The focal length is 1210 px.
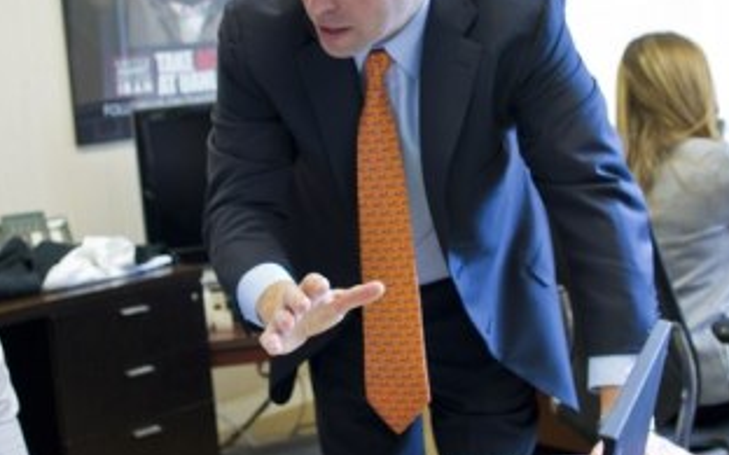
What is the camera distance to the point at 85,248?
3519 millimetres

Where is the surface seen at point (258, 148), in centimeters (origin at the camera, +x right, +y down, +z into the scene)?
(-17, -12, 189)

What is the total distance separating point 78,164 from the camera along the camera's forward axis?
13.6ft

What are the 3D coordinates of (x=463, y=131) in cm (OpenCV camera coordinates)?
(14, -14, 175)

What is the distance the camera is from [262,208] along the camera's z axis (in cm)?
187

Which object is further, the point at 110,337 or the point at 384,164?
the point at 110,337

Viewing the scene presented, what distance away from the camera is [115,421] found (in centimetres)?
346

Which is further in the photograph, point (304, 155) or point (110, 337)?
point (110, 337)

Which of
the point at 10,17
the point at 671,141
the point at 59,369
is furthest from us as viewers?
the point at 10,17

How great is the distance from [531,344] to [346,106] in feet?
1.47

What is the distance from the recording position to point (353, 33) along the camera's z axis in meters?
1.66

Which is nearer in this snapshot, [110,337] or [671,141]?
[671,141]

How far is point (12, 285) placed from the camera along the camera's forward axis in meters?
3.34

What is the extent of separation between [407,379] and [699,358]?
3.48 feet

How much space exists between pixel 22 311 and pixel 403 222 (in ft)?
5.76

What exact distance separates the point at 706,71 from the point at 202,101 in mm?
1994

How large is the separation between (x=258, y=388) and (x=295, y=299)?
3.28 m

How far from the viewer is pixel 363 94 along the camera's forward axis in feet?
5.90

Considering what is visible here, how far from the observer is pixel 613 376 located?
1.64 meters

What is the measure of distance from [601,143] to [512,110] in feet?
0.46

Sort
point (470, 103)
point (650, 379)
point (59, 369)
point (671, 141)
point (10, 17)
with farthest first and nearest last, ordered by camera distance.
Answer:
1. point (10, 17)
2. point (59, 369)
3. point (671, 141)
4. point (470, 103)
5. point (650, 379)

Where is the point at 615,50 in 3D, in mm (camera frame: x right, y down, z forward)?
(897, -637, 4368)

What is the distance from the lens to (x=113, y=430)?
345cm
